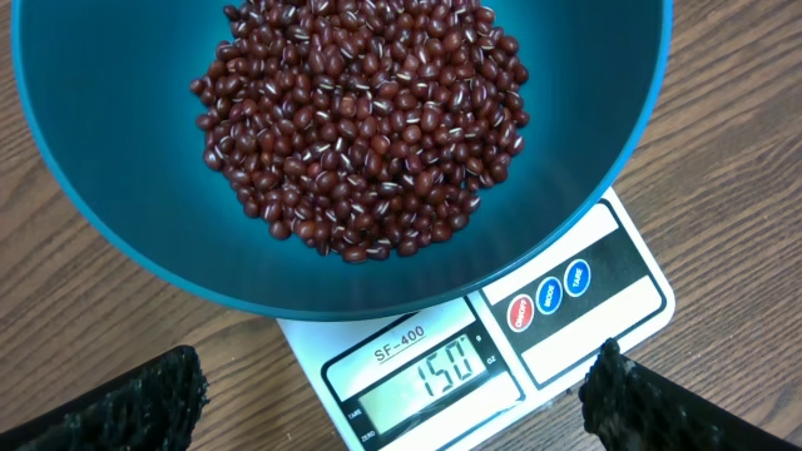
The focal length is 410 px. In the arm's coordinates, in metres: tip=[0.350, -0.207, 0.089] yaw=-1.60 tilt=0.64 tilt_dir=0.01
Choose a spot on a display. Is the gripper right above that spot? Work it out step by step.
Display: at (446, 368)
Spot straight below the gripper: (404, 341)
Offset right in the image ≈ 0.017 m
Offset up in the image ≈ -0.011 m
Image right, in the arm's axes = (cos(yaw), sin(yaw)) = (cos(-1.60), sin(-1.60)) = (-0.029, -1.000)
Image up, in the arm's axes = (-sin(yaw), cos(yaw)) = (1.000, -0.029)
Move = offset right * image right + offset up * image up = 0.017 * (-0.029, -1.000) + (-0.011) * (1.000, -0.029) = (-0.011, -0.017) m
Goal = tip + move = (0.350, -0.207) + (-0.011, -0.017) = (0.339, -0.224) m
Length of the move = sqrt((-0.011)^2 + (-0.017)^2) = 0.02025 m
Lined up (within 0.02 m)? 0.02025 >= 0.02, so no
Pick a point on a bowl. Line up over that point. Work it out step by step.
Bowl: at (113, 188)
Spot straight below the gripper: (404, 341)
Offset right in the image ≈ -0.076 m
Offset up in the image ≈ 0.044 m
Image right, in the arm's axes = (cos(yaw), sin(yaw)) = (cos(-1.60), sin(-1.60)) = (-0.029, -1.000)
Image up, in the arm's axes = (-sin(yaw), cos(yaw)) = (1.000, -0.029)
Move = offset right * image right + offset up * image up = -0.076 * (-0.029, -1.000) + 0.044 * (1.000, -0.029) = (0.046, 0.075) m
Goal = tip + move = (0.350, -0.207) + (0.046, 0.075) = (0.396, -0.132) m
Length of the move = sqrt(0.046^2 + 0.075^2) = 0.088 m
Lined up to begin with (within 0.02 m)? 0.088 >= 0.02, so no
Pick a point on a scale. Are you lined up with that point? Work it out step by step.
Scale: at (589, 327)
Spot straight below the gripper: (404, 341)
Offset right in the image ≈ 0.078 m
Offset up in the image ≈ 0.006 m
Image right, in the arm's axes = (cos(yaw), sin(yaw)) = (cos(-1.60), sin(-1.60)) = (-0.029, -1.000)
Image up, in the arm's axes = (-sin(yaw), cos(yaw)) = (1.000, -0.029)
Move = offset right * image right + offset up * image up = 0.078 * (-0.029, -1.000) + 0.006 * (1.000, -0.029) = (0.004, -0.078) m
Goal = tip + move = (0.350, -0.207) + (0.004, -0.078) = (0.354, -0.285) m
Length of the move = sqrt(0.004^2 + (-0.078)^2) = 0.078 m
Lined up (within 0.02 m)? 0.078 >= 0.02, so no
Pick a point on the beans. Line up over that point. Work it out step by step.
Beans: at (364, 125)
Spot straight below the gripper: (404, 341)
Offset right in the image ≈ -0.014 m
Offset up in the image ≈ 0.076 m
Image right, in the arm's axes = (cos(yaw), sin(yaw)) = (cos(-1.60), sin(-1.60)) = (-0.029, -1.000)
Image up, in the arm's axes = (-sin(yaw), cos(yaw)) = (1.000, -0.029)
Move = offset right * image right + offset up * image up = -0.014 * (-0.029, -1.000) + 0.076 * (1.000, -0.029) = (0.076, 0.012) m
Goal = tip + move = (0.350, -0.207) + (0.076, 0.012) = (0.426, -0.195) m
Length of the move = sqrt(0.076^2 + 0.012^2) = 0.077 m
Lined up to begin with (within 0.02 m)? 0.077 >= 0.02, so no
